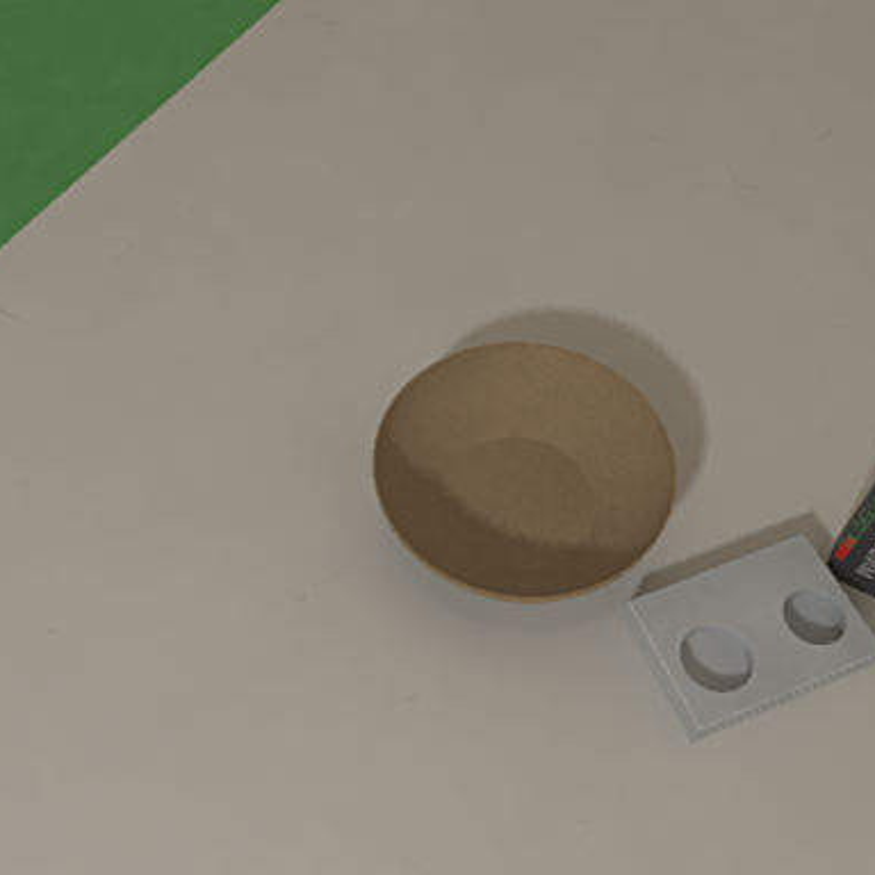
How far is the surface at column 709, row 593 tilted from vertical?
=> around 90 degrees
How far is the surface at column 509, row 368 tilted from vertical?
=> around 33 degrees
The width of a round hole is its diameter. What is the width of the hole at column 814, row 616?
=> around 2.9 centimetres
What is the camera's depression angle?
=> around 56 degrees
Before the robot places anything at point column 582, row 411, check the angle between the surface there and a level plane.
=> around 43 degrees
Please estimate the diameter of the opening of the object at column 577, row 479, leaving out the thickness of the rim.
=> around 14.6 centimetres
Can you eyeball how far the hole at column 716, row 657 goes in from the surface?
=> around 1.1 centimetres
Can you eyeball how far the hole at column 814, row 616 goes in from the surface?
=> around 1.3 centimetres
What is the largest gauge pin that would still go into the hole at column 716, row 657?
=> around 3.3 centimetres
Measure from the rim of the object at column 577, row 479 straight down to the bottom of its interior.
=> around 3.9 centimetres
